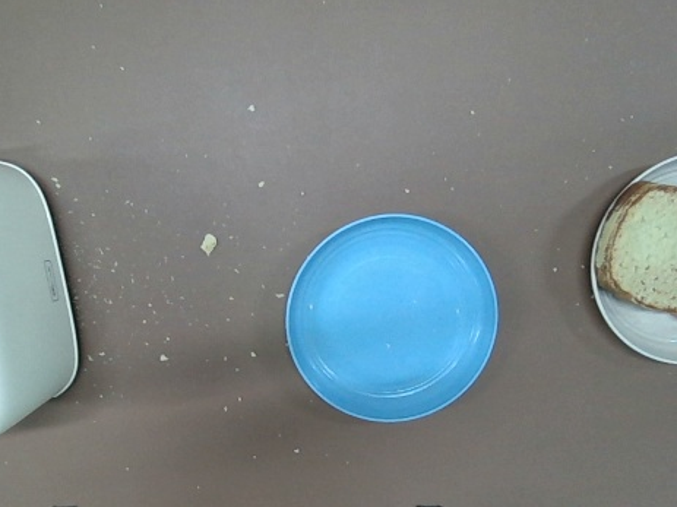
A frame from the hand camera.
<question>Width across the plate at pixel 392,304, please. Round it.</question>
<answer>around 20 centimeters</answer>
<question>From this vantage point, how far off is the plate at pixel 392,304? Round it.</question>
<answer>around 55 centimeters</answer>
